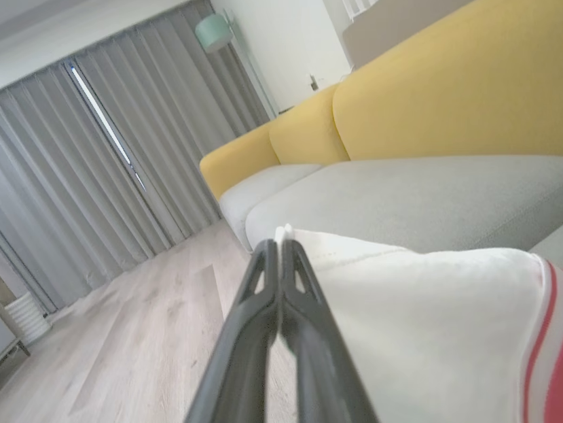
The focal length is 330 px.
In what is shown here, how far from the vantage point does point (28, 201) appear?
3077mm

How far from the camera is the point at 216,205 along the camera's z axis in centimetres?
350.7

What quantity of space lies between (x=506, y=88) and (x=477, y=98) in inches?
3.16

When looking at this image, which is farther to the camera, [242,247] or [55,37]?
[55,37]

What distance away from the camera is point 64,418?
1.25 meters

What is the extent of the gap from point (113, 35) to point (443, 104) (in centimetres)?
325.9

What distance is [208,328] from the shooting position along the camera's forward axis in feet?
4.62

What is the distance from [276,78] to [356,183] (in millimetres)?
2060

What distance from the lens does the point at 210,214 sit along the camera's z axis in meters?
3.51

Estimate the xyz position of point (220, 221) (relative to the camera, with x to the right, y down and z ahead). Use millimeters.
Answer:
(-635, 102, 3439)

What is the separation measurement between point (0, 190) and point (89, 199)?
779 millimetres

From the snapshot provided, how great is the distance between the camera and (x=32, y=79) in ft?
9.76

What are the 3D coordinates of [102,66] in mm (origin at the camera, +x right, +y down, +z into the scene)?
(-1688, -1374, 3112)

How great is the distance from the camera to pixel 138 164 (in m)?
3.29

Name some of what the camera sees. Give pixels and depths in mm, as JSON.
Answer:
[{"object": "yellow backrest", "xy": [523, 66], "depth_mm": 654}]

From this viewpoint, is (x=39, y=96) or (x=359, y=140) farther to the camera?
(x=39, y=96)

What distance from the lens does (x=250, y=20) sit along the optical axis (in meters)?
2.64

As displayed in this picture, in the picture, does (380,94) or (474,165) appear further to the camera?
(380,94)
